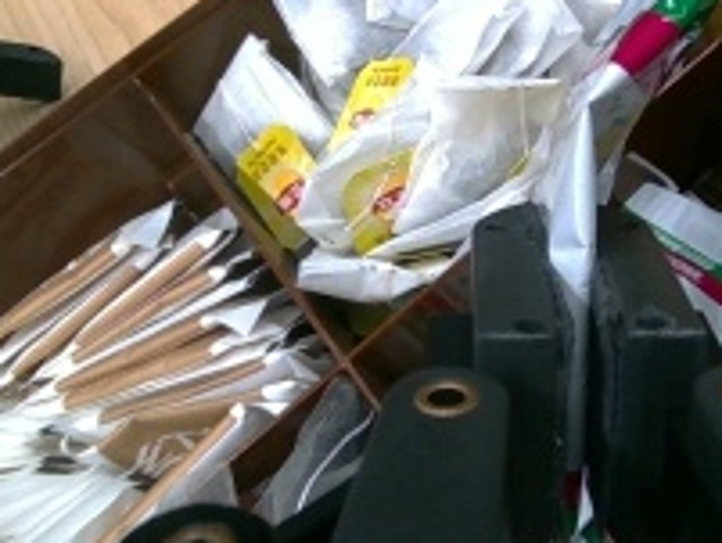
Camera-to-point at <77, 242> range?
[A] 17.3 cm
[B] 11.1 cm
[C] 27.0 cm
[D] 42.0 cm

C

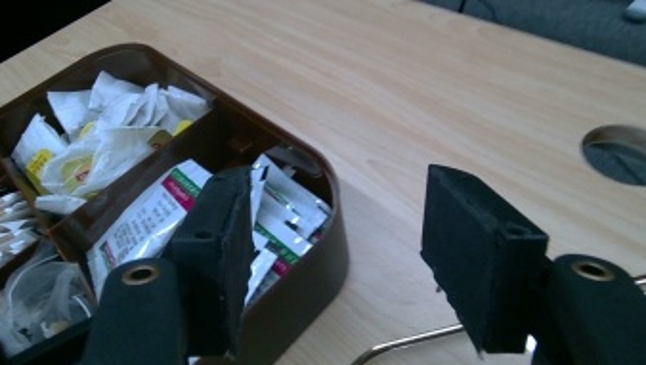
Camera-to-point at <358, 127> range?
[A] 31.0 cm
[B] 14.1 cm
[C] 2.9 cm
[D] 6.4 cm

A

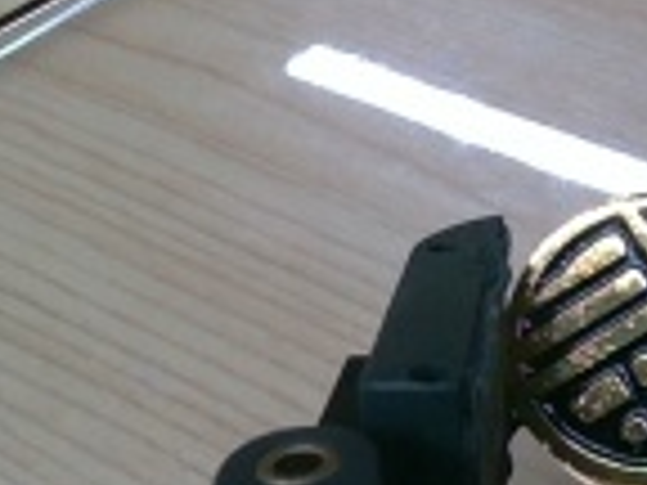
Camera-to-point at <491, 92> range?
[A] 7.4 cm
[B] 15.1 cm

B

